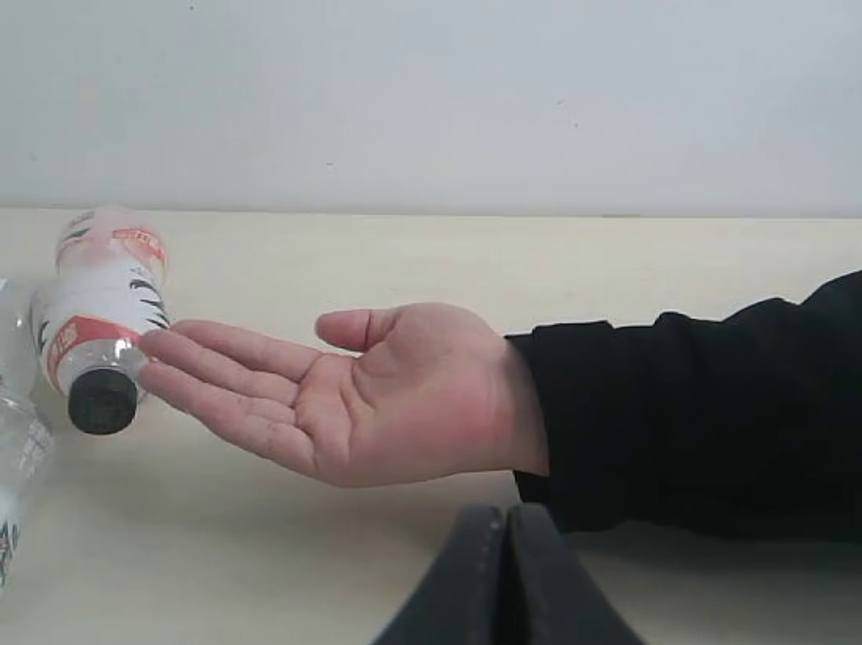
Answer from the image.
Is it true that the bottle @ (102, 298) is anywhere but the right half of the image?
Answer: yes
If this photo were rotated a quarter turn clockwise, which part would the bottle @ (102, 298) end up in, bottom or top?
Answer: top
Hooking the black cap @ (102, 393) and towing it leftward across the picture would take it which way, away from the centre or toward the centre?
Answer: away from the centre
